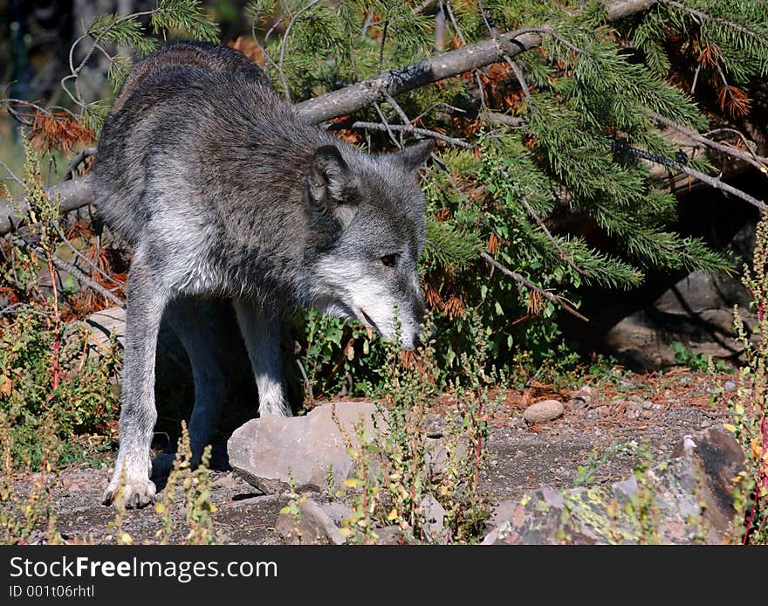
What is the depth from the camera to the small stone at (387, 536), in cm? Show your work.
Edges: (376, 534), (400, 534)
Real size across the line of sight ≈ 10.4 cm
Size in pixels = 400 - 376 = 24 px
Focal length ≈ 1800 px
Distance from the camera = focal length · real size / size in pixels = 1800 · 10.4 / 24 = 780.0 cm
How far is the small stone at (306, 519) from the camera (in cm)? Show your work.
Edges: (275, 531), (342, 532)
Real size across the line of sight ≈ 28.7 cm
Size in pixels = √((342 - 275)² + (532 - 531)²) = 67 px
Distance from the camera = focal length · real size / size in pixels = 1800 · 28.7 / 67 = 771.0 cm
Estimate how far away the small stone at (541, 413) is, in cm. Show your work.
Edges: (522, 416), (564, 406)
Real size across the line of sight ≈ 30.6 cm
Size in pixels = √((564 - 522)² + (416 - 406)²) = 43 px
Distance from the camera = focal length · real size / size in pixels = 1800 · 30.6 / 43 = 1280.9 cm
